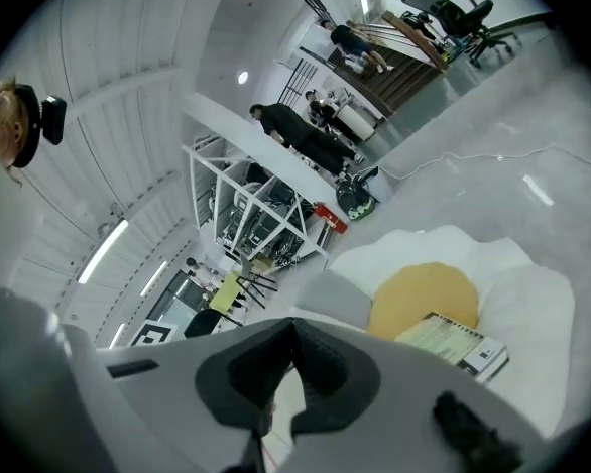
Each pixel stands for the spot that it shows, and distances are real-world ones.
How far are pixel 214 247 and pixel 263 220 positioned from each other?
15.067ft

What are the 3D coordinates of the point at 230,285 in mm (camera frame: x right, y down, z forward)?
(-1328, 1004, 2868)

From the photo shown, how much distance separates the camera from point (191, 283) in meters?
4.926

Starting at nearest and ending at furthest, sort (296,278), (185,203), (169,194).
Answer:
(296,278) < (169,194) < (185,203)

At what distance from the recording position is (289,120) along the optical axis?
66.19 inches

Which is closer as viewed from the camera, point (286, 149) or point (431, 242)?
point (431, 242)

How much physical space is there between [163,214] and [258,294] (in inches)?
122.35

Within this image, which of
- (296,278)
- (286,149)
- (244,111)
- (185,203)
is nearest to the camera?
(286,149)

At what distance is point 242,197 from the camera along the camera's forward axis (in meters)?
1.771

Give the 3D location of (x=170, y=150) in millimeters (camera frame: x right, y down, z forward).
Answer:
(-2285, -1619, 2145)

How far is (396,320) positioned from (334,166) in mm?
1957

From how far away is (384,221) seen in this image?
125.7 cm

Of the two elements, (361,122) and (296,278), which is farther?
(361,122)

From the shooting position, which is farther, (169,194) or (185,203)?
(185,203)

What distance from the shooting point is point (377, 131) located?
2.299m

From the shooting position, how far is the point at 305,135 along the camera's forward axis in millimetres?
1730

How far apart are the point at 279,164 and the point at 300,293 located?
1543 mm

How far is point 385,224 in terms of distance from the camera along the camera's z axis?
4.012 feet

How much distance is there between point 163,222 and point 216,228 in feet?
7.108

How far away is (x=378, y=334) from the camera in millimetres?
447

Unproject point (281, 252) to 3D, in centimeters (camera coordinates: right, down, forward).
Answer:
(-20.3, 24.1, 225.2)

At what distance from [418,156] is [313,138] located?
1.254 meters

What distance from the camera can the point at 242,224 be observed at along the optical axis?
205.2 centimetres
